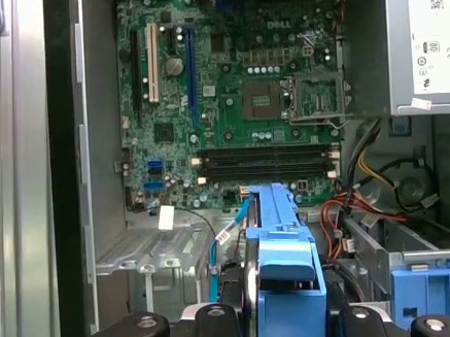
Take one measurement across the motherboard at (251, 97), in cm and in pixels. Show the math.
Actual size: about 24.6 cm
Edge pixels: (120, 102), (347, 94)
Apparent size = sqrt((347 - 120)^2 + (102 - 94)^2) = 227 px
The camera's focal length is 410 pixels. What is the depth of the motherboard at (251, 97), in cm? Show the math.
Distance = focal length * actual size / apparent size = 410 * 24.6 / 227 = 44.4 cm
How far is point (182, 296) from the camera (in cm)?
46.6
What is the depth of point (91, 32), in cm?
36.5
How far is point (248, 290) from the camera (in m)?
0.13
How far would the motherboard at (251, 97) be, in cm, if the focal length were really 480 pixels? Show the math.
Distance = focal length * actual size / apparent size = 480 * 24.6 / 227 = 52.0 cm
